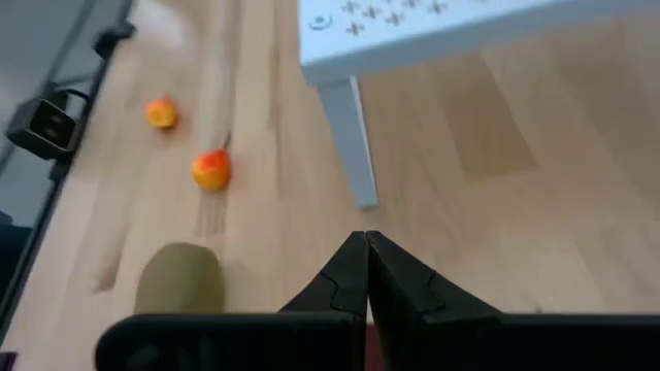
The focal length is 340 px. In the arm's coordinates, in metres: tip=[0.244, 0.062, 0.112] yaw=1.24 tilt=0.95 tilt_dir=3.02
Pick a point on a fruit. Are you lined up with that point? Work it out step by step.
Fruit: at (211, 165)
Where the gripper would land if lowered vertically: (400, 314)
Gap right in the image ~ -0.137 m
Gap up in the image ~ 0.116 m
Image right, in the arm's axes = (cos(yaw), sin(yaw)) = (cos(1.24), sin(1.24)) = (0.325, 0.946)
Image up, in the arm's axes = (-sin(yaw), cos(yaw)) = (-0.946, 0.325)
Move = gap right * image right + gap up * image up = -0.137 * (0.325, 0.946) + 0.116 * (-0.946, 0.325) = (-0.154, -0.092) m
Target = tip + move = (0.244, 0.062) + (-0.154, -0.092) = (0.090, -0.030) m
Distance to move = sqrt((-0.154)**2 + (-0.092)**2) = 0.179 m
Lined up (within 0.02 m)? 0.179 >= 0.02, so no
